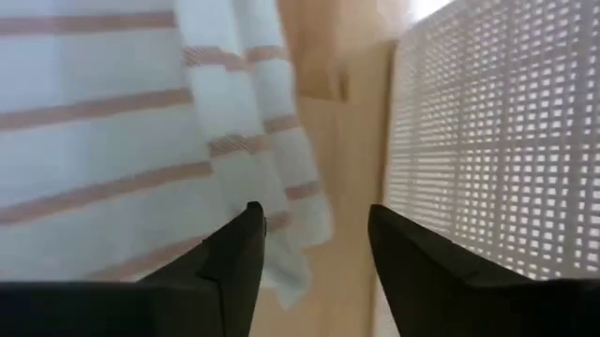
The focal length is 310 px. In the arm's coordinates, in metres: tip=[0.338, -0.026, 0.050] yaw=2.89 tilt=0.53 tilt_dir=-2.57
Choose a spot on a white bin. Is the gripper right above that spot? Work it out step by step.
White bin: pixel (487, 140)
Spot straight below the gripper: (279, 205)
Offset right in the image ≈ 0.059 m
Offset up in the image ≈ 0.030 m
Image right, in the arm's axes = (cos(yaw), sin(yaw)) = (cos(2.89), sin(2.89)) = (-0.969, 0.249)
Image up, in the arm's axes = (-sin(yaw), cos(yaw)) = (-0.249, -0.969)
Move = offset right × image right + offset up × image up = 0.059 × (-0.969, 0.249) + 0.030 × (-0.249, -0.969) = (-0.065, -0.014) m
Goal = tip + move = (0.338, -0.026) + (-0.065, -0.014) = (0.273, -0.040) m
Length of the move = √((-0.065)² + (-0.014)²) = 0.066 m
Lined up (within 0.02 m)? 0.066 ≥ 0.02, so no
